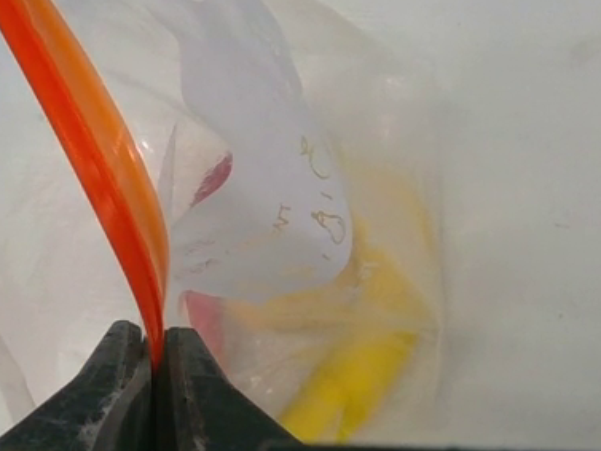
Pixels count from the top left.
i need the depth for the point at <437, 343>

About 33.7 cm from the camera.

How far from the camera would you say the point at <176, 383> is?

About 10.5 cm.

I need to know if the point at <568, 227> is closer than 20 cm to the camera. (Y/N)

N

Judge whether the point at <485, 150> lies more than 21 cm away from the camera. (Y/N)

Y

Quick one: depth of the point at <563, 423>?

Close to 33.2 cm.

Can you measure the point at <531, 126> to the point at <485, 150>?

Looks like 2.2 cm.

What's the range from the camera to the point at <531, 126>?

Roughly 34.1 cm.

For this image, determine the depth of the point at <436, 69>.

Close to 34.6 cm.

